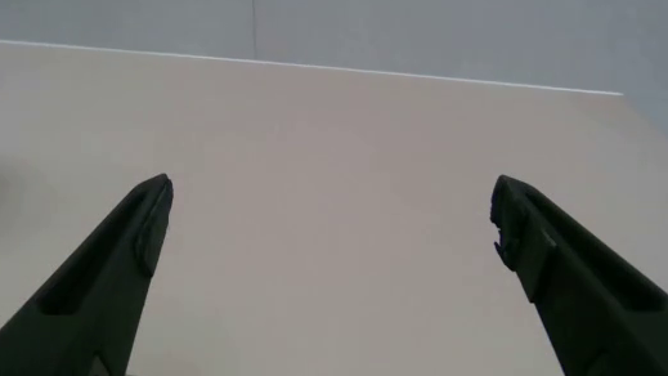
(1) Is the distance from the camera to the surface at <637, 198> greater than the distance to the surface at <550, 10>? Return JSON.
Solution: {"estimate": false}
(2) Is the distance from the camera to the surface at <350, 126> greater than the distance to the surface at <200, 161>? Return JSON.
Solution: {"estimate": true}
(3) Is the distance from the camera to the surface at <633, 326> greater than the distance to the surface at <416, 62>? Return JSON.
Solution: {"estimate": false}
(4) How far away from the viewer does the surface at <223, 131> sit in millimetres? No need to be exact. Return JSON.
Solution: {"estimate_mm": 486}
